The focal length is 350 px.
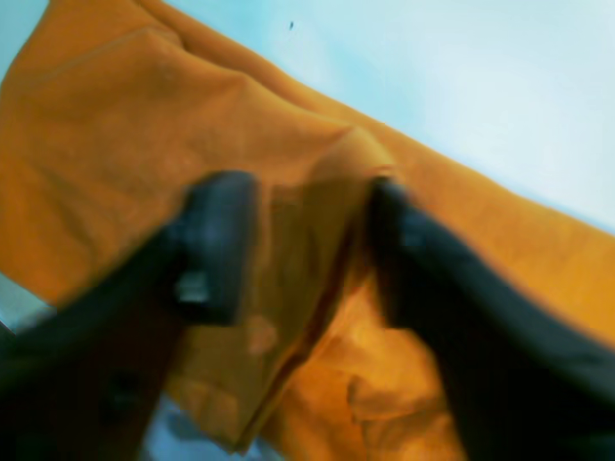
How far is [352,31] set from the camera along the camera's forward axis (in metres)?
0.132

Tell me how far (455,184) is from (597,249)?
50 mm

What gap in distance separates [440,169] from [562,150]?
40 millimetres

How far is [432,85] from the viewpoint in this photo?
4.99 inches

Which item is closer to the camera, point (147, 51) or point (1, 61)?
point (147, 51)

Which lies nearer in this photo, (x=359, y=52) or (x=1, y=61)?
(x=359, y=52)

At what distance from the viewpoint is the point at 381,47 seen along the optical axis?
13.0cm

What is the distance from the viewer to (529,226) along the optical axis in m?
0.120

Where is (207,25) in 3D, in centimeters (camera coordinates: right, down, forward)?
(-4.0, -8.1, 13.9)

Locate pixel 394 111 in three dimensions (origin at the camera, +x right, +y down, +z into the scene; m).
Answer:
(0.033, -0.044, 0.131)

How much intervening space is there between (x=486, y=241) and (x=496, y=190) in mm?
19

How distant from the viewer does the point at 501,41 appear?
119mm

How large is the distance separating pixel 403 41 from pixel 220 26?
0.238 feet

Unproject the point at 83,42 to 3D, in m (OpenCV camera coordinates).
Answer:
(-0.091, -0.076, 0.140)

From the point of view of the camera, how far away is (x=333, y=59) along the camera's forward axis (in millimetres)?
135

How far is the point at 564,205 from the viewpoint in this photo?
0.394 ft

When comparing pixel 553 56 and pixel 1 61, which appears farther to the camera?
pixel 1 61

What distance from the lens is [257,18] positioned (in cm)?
14.1

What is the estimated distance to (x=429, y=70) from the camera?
0.414 feet

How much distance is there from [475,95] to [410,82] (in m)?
0.023

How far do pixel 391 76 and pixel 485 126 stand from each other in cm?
3.8
